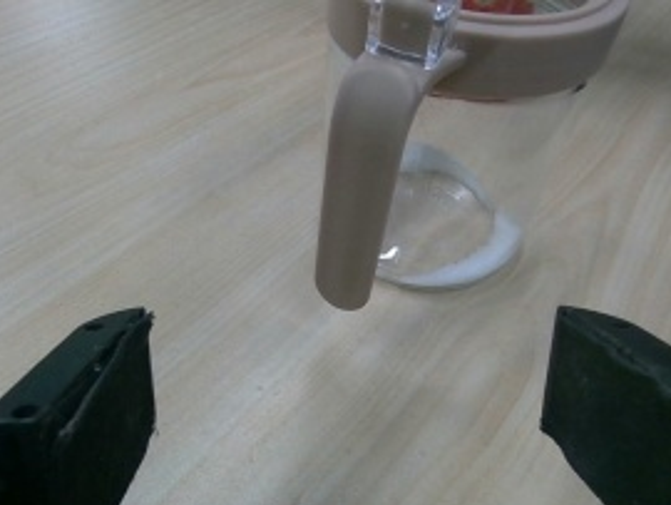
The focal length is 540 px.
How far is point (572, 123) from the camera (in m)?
0.270
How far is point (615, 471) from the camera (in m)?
0.078
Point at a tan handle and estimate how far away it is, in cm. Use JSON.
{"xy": [386, 83], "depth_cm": 11.7}
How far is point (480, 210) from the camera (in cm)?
17.3
